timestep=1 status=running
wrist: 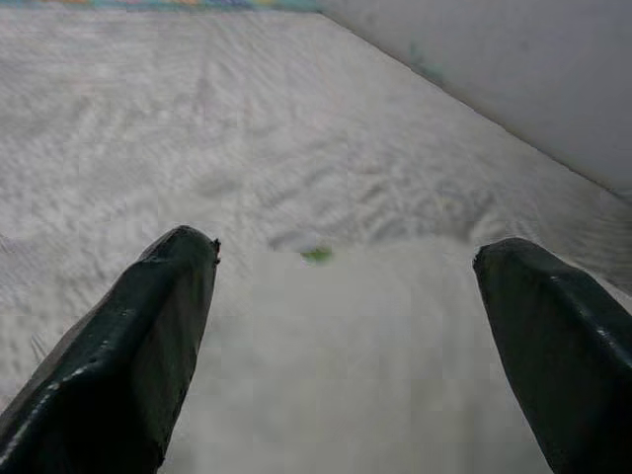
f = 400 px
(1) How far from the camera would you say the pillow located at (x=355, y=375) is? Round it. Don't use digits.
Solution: Twenty-seven centimetres
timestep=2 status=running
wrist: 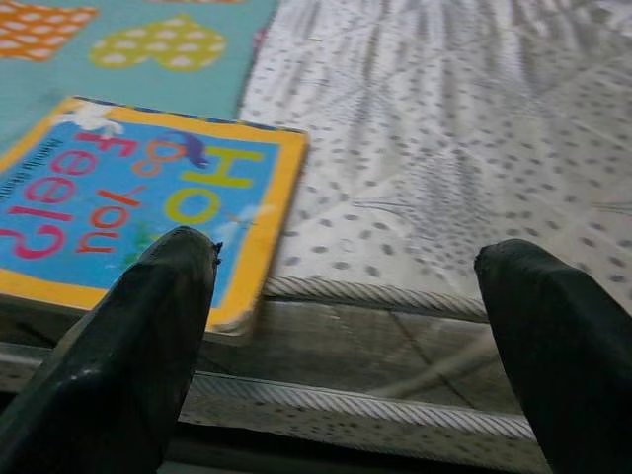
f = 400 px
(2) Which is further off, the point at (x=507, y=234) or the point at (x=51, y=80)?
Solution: The point at (x=51, y=80)
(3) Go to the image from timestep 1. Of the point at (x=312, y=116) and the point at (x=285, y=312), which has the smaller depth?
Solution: The point at (x=285, y=312)
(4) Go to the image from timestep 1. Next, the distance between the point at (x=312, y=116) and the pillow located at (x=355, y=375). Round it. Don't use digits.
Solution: Sixty-eight centimetres
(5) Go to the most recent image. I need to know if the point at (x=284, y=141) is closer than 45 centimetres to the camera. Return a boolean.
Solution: True
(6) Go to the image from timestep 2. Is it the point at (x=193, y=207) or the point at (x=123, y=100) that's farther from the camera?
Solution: The point at (x=123, y=100)
